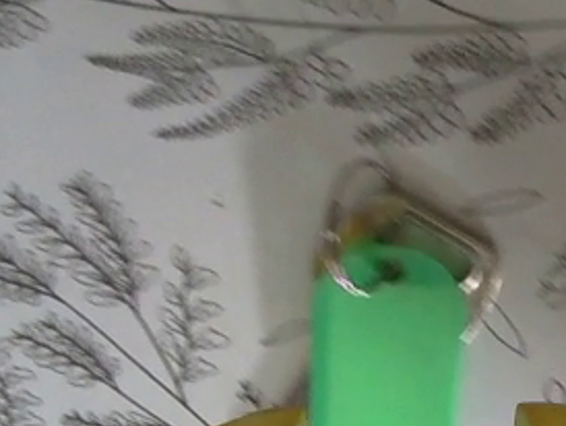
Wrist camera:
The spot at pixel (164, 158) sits 119 millimeters from the camera.
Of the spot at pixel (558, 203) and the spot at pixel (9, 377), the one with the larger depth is the spot at pixel (9, 377).
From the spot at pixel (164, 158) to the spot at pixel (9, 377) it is 48 millimeters.
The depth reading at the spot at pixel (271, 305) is 124 millimeters.
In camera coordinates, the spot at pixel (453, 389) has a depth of 118 millimeters.
